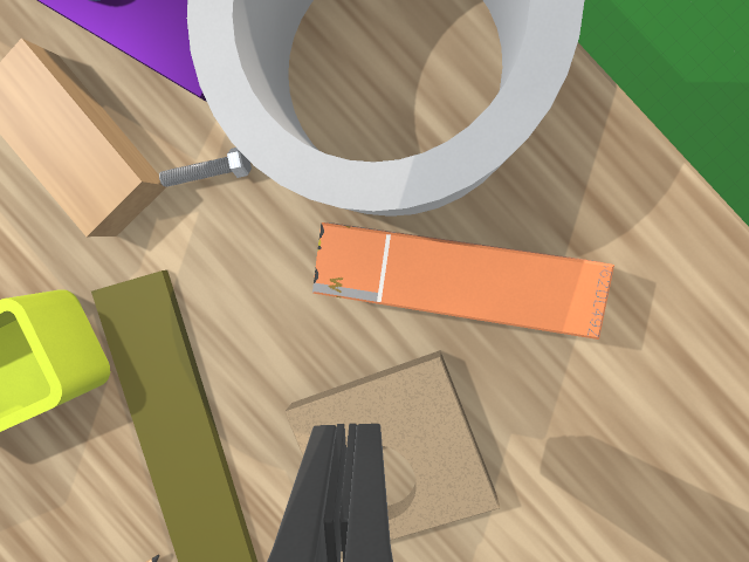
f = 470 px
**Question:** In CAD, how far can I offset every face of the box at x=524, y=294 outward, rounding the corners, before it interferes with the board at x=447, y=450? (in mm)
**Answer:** 17

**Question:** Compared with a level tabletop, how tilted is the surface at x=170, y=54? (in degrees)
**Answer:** 0

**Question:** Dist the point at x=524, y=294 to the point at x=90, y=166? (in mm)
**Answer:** 156

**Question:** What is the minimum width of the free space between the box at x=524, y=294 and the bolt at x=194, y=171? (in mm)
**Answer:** 36

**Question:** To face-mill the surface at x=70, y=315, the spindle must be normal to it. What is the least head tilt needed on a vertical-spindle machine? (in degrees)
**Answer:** 90

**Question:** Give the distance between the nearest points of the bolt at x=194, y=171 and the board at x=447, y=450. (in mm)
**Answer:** 86

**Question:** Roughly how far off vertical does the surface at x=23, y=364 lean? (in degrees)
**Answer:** 90

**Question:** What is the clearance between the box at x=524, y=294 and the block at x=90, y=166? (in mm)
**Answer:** 67

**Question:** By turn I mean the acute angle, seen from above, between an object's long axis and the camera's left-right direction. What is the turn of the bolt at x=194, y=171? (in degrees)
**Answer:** 11

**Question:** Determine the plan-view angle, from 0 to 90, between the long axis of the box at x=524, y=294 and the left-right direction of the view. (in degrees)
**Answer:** 8

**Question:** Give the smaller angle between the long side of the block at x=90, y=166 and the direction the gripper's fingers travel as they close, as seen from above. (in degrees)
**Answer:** 52

